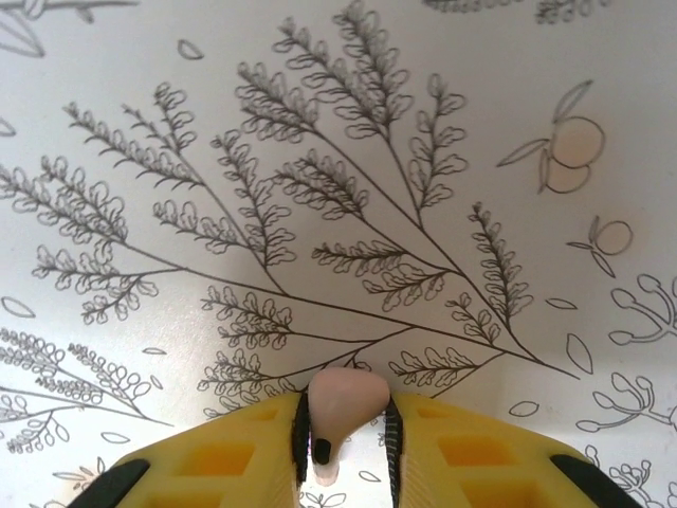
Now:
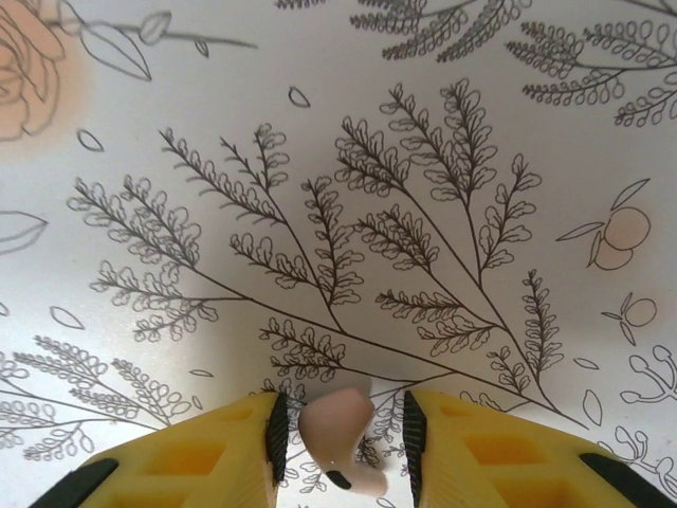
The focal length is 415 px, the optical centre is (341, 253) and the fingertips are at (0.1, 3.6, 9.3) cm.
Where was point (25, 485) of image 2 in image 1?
[16, 478]
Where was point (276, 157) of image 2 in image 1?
[180, 116]
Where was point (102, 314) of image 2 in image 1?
[48, 300]
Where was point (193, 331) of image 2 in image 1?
[137, 309]
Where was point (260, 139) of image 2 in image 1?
[161, 100]
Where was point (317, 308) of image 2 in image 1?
[254, 271]
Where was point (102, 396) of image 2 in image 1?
[65, 383]
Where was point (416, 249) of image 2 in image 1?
[343, 195]
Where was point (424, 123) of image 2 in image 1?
[323, 56]
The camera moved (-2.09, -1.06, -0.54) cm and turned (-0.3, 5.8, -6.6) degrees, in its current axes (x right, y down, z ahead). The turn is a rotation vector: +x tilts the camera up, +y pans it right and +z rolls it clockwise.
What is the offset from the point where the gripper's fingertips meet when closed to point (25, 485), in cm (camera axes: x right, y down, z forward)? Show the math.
In image 1: (16, 478)
Lens distortion: small
Without the rotation = (16, 478) rotated by (0.3, -5.8, 6.6) degrees = (-84, 452)
Parallax in x = -84 - 25 = -109 px
Pixels from centre = -84 - 341 = -425 px
Depth = (focal length × move right - pixels from centre × move ahead) / parallax = (415 × (-2.09) - (-425) × (-0.54)) / (-109) = (-867.35 - 229.5) / (-109) = -1096.85 / (-109) = 10.1 cm
Right of the camera = (x - centre x) × depth / focal length = (25 - 341) × 10.1 / 415 = -7.7 cm
Down from the camera = (y - centre y) × depth / focal length = (485 - 253) × 10.1 / 415 = 5.6 cm
From the fingertips = (right, down, depth) - fingertips = (-7.7, 5.6, 10.1) - (0.1, 3.6, 9.3) = (-7.8, 2.0, 0.8) cm
If I closed now, would that point be between the fingertips? no
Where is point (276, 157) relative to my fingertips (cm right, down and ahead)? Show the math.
In image 1: (180, 116)
Lens distortion: small
Without the rotation = (180, 116) rotated by (0.3, -5.8, 6.6) degrees = (147, 87)
Parallax in x = 147 - 276 = -129 px
Pixels from centre = 147 - 341 = -194 px
Depth = (focal length × move right - pixels from centre × move ahead) / parallax = (415 × (-2.09) - (-194) × (-0.54)) / (-129) = (-867.35 - 104.76) / (-129) = -972.11 / (-129) = 7.5 cm
Right of the camera = (x - centre x) × depth / focal length = (276 - 341) × 7.5 / 415 = -1.2 cm
Down from the camera = (y - centre y) × depth / focal length = (157 - 253) × 7.5 / 415 = -1.7 cm
From the fingertips = (right, down, depth) - fingertips = (-1.2, -1.7, 7.5) - (0.1, 3.6, 9.3) = (-1.3, -5.3, -1.8) cm
If I closed now, would that point be between the fingertips? no
